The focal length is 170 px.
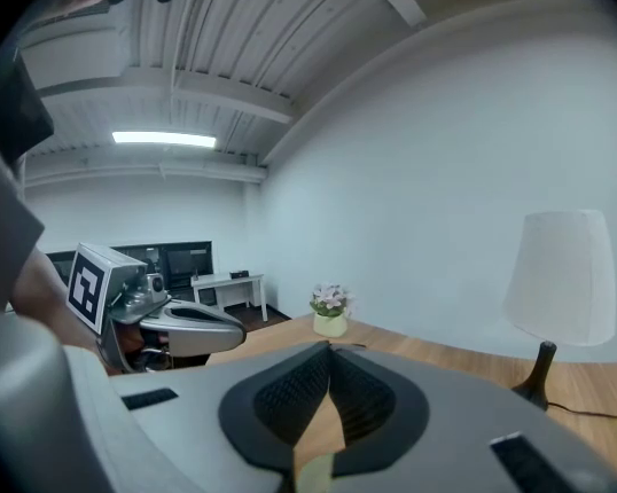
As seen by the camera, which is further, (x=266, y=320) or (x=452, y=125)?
(x=266, y=320)

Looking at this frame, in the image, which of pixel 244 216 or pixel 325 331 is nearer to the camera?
pixel 325 331

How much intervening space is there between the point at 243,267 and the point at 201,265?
2.722 ft

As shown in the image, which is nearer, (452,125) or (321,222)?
(452,125)

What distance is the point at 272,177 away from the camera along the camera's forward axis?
2.442 metres

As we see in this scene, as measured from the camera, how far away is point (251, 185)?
116.85 inches

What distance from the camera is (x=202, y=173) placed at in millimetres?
2332

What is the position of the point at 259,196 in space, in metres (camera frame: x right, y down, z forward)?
(-0.833, -0.848, 2.886)

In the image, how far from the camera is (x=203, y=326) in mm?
150

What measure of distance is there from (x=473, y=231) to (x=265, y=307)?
2.550m

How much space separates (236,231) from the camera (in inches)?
124.96

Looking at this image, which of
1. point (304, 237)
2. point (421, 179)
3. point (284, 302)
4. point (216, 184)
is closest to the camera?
point (421, 179)

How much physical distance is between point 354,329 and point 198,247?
329.3 centimetres

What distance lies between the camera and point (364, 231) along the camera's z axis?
1234 mm

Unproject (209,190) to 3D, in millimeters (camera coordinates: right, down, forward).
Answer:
(-1791, -1004, 2894)

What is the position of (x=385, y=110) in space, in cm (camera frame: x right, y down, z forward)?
(49.6, -93.7, 94.1)

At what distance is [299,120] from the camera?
1655 mm

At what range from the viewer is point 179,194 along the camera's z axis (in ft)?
8.627

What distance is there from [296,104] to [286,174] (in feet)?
2.727

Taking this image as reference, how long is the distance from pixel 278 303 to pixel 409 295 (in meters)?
2.082

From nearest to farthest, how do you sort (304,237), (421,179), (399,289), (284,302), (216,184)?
(421,179), (399,289), (304,237), (284,302), (216,184)

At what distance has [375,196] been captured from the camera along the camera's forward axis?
112.6 cm

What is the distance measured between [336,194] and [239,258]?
2.439 metres
